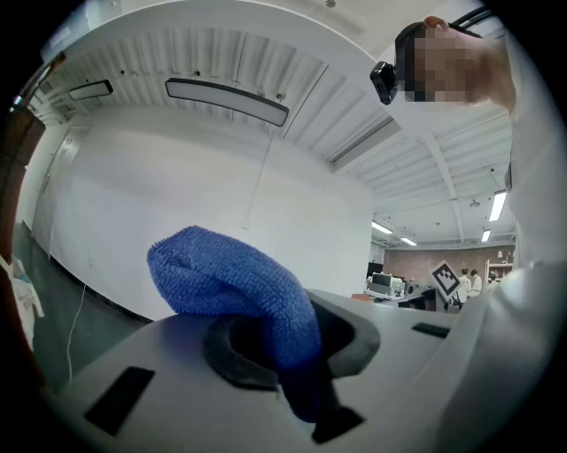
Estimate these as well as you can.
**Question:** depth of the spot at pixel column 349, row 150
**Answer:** 1.53 meters.

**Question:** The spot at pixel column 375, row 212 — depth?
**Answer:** 2.99 meters.

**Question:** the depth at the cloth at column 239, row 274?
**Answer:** 0.07 meters.

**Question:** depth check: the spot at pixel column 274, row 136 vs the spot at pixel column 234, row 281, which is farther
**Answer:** The spot at pixel column 274, row 136.

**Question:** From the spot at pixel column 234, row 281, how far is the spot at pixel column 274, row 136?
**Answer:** 1.89 meters.

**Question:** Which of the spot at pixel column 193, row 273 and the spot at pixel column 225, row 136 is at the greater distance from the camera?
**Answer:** The spot at pixel column 225, row 136.

